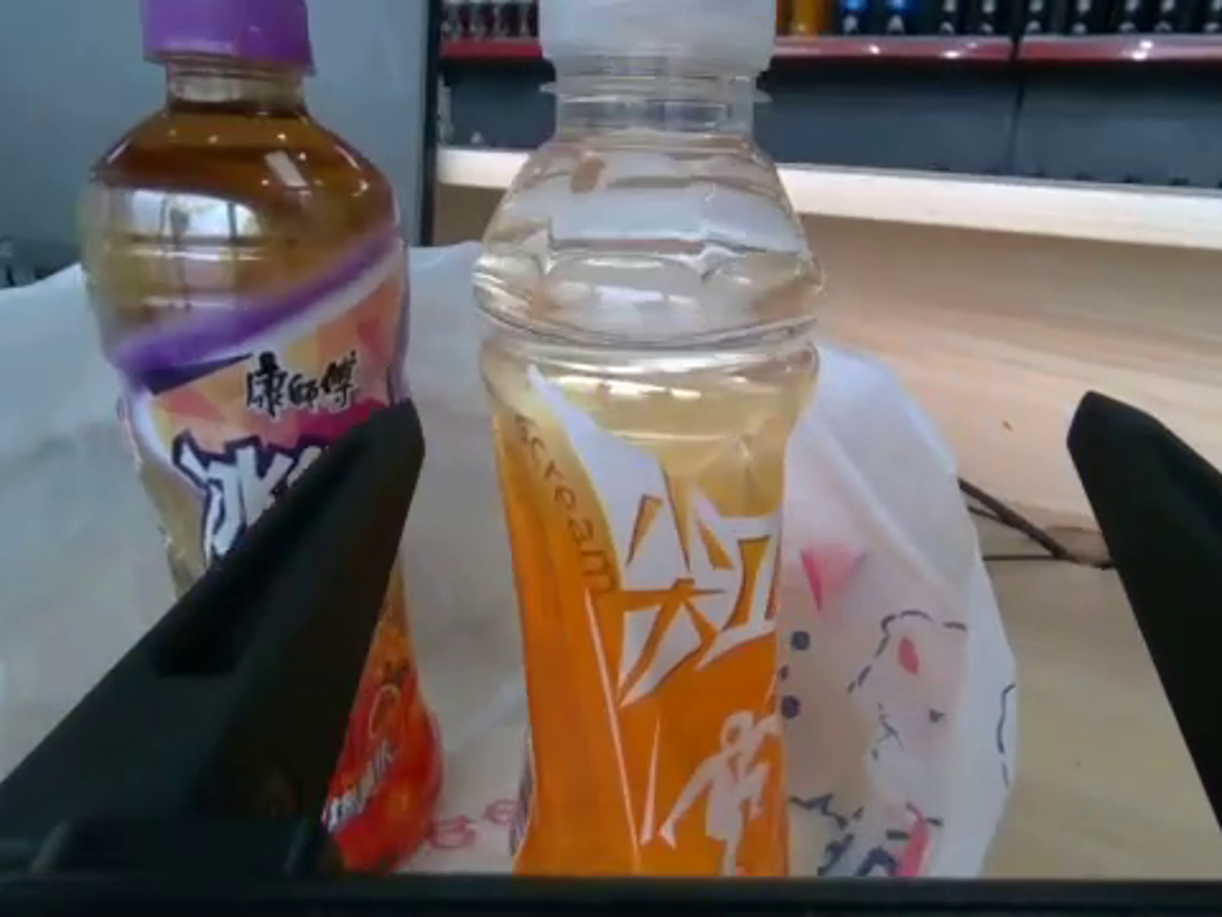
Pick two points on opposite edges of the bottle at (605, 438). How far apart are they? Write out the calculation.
Real size ≈ 5.1 cm
Opposite edges: (497, 438), (785, 438)
Size in pixels = 785 - 497 = 288 px
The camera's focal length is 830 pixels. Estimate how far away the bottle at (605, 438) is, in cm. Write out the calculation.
Distance from the camera = focal length × real size / size in pixels = 830 × 5.1 / 288 = 14.7 cm
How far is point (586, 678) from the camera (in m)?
0.16
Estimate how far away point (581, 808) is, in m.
0.17
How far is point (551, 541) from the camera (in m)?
0.15
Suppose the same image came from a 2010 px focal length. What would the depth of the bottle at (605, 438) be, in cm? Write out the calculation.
Distance from the camera = focal length × real size / size in pixels = 2010 × 5.1 / 288 = 35.6 cm
